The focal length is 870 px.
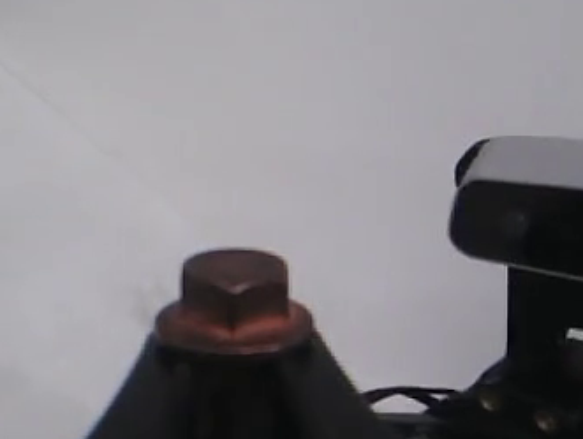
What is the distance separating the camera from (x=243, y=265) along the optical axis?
0.362 feet

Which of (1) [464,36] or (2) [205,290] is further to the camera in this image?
(1) [464,36]

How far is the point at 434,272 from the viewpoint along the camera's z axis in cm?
68.1

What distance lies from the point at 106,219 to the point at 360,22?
0.824ft

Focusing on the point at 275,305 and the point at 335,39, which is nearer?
the point at 275,305

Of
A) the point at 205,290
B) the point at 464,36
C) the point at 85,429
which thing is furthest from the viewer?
the point at 464,36

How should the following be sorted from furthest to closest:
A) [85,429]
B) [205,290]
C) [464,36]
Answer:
[464,36] > [85,429] > [205,290]

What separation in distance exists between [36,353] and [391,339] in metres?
0.294

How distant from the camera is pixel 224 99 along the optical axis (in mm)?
709

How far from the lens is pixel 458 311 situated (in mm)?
679

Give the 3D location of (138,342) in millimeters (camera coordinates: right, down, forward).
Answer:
(-104, 83, 592)

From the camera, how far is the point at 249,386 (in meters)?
0.103

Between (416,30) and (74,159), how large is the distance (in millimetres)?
303

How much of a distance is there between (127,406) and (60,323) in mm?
486

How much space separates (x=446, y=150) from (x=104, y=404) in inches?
12.05

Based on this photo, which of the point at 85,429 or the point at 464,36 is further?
the point at 464,36

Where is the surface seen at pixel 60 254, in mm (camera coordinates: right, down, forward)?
(-165, 25, 616)

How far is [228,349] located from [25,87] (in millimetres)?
727

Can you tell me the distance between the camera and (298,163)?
69.9cm

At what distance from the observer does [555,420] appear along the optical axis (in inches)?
7.38

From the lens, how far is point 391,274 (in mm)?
694

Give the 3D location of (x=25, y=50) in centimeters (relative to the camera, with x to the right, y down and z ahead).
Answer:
(-24.2, -15.4, 76.8)

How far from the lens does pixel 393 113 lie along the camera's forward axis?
2.169 feet
